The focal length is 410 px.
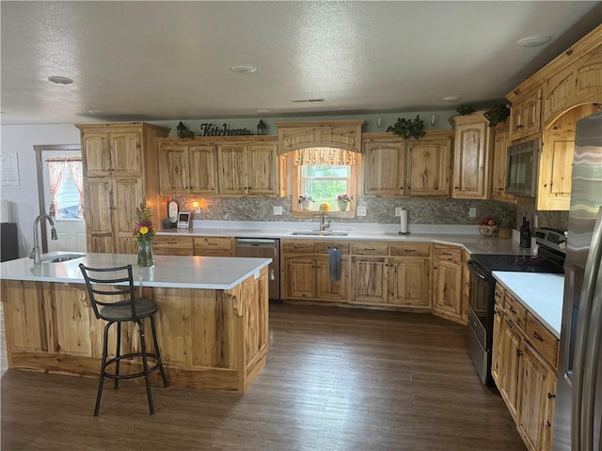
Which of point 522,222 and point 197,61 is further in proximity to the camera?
point 522,222

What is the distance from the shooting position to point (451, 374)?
11.0 feet

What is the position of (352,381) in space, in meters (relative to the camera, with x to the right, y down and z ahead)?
(0.41, 1.24, 3.24)

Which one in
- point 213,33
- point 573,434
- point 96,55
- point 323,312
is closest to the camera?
point 573,434

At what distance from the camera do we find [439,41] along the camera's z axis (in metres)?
2.60

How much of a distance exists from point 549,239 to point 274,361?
8.06 feet

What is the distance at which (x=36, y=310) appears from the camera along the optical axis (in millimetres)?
3477

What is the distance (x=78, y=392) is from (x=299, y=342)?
1.92 m

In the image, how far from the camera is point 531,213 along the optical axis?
169 inches

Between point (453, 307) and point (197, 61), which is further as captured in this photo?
point (453, 307)

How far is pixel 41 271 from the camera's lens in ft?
10.6

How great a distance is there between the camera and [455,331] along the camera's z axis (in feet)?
14.3

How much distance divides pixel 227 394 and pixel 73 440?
101 centimetres

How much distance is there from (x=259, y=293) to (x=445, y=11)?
7.96ft

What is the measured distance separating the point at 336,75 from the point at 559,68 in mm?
1598

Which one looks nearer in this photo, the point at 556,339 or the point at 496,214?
the point at 556,339

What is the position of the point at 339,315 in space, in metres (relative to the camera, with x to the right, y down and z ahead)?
(0.46, 1.08, 4.91)

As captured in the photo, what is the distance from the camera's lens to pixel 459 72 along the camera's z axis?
334 centimetres

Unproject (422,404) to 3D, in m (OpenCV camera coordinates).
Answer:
(0.87, 1.28, 2.91)

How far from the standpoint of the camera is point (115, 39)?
2580 millimetres

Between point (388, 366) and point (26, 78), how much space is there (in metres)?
3.97

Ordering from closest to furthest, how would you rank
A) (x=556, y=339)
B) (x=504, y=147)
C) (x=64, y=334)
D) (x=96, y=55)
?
(x=556, y=339)
(x=96, y=55)
(x=64, y=334)
(x=504, y=147)

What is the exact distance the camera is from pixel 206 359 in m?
3.15
